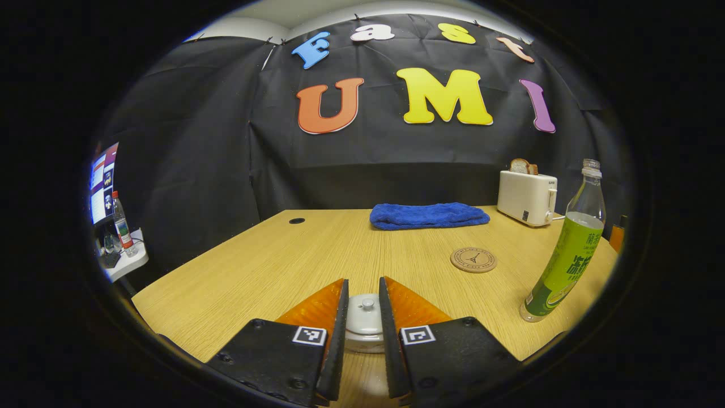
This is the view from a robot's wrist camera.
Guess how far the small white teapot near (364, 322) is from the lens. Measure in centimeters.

The small white teapot near (364, 322) sits about 9.3 centimeters away.

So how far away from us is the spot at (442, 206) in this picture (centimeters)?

It's 51.7 centimeters away.

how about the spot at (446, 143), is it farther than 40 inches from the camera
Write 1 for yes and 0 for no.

0

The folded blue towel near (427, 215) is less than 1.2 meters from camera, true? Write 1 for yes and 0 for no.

1

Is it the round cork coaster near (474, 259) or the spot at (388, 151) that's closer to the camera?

I'd say the round cork coaster near (474, 259).

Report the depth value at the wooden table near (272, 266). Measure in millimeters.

Its depth is about 296 millimeters.

